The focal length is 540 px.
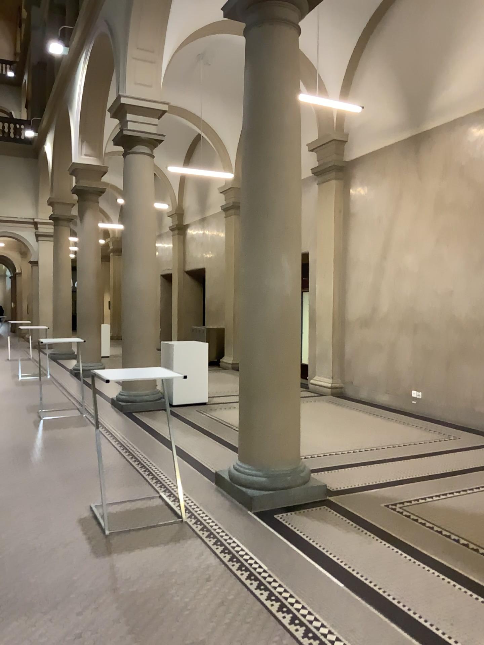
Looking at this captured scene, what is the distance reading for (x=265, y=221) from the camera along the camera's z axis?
174 inches

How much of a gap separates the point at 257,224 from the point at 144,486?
2467 millimetres

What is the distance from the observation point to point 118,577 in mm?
3189

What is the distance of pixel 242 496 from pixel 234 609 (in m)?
1.46

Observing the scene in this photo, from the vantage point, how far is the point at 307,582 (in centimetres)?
314

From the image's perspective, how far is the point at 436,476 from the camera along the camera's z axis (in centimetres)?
491

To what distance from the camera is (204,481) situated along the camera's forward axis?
4.82 meters

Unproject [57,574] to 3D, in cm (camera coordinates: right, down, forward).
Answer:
(-109, 154, 321)

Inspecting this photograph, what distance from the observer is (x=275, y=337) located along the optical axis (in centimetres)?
442

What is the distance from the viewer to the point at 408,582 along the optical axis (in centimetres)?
315

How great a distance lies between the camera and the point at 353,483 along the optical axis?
15.7 feet

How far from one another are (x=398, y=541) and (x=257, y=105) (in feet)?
11.5

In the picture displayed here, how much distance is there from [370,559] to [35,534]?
2.28 metres

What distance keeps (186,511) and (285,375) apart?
1319 mm

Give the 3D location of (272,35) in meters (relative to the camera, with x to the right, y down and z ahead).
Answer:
(0.26, -2.30, 4.42)

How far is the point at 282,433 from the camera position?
14.6 feet

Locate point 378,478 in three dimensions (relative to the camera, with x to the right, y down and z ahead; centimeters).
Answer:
(124, 148, 488)
